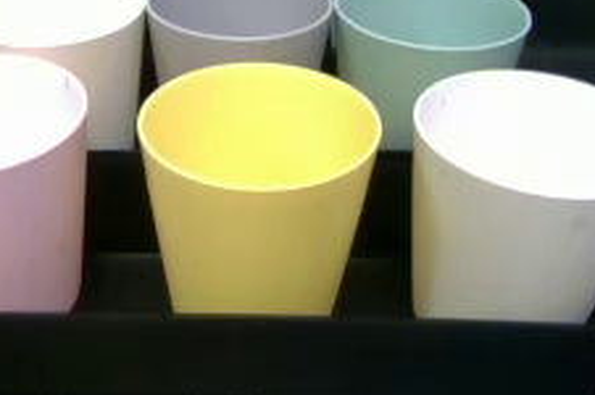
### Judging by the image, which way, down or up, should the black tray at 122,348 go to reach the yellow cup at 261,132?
Up

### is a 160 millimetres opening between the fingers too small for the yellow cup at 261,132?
Nope

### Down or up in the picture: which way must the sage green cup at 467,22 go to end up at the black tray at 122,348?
Down

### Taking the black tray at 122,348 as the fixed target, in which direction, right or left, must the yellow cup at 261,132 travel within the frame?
Left

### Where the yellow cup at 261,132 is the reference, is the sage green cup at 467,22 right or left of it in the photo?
Right

